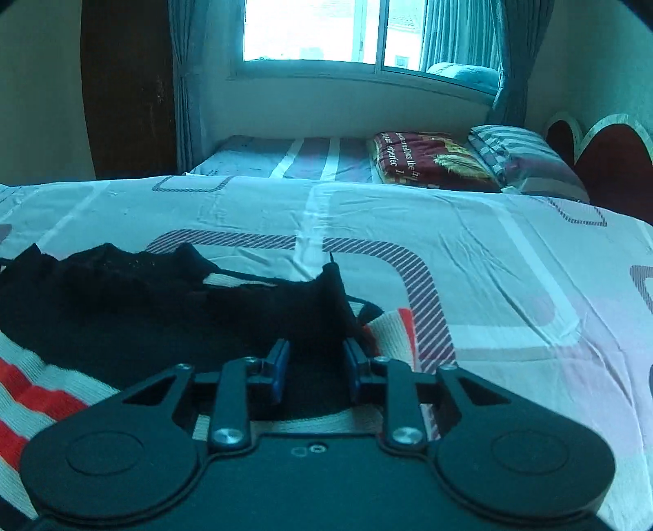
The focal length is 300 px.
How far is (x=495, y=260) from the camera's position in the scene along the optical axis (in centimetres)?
25.8

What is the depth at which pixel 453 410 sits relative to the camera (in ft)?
0.227

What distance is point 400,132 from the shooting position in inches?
51.49

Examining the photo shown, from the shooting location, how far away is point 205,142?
1576 mm

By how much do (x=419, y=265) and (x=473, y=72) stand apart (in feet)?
7.024

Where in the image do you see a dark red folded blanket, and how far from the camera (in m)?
[429, 159], 1.058 m

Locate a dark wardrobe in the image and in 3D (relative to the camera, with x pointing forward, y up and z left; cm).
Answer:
(126, 82), at (137.5, 128.8, 127.4)

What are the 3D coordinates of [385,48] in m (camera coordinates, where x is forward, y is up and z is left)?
(1.333, 1.305, -0.370)

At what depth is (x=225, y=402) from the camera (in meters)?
0.071

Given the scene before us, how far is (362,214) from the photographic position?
31.2 cm

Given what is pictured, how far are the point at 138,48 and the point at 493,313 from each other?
2218 millimetres

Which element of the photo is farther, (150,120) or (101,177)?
(101,177)

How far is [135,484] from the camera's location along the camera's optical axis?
0.037 meters

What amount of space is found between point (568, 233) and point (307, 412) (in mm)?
396

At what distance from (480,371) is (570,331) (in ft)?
0.360

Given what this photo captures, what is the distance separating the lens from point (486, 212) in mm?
333

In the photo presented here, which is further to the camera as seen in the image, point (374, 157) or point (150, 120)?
point (150, 120)

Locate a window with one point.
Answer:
(326, 29)

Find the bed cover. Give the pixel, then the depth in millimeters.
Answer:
(449, 253), 265 millimeters

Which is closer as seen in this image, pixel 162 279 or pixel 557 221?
pixel 162 279

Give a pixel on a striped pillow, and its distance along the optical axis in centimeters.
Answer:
(518,155), 99.9 centimeters

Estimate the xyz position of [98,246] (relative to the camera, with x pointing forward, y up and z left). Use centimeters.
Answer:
(23.2, 3.0, 21.2)
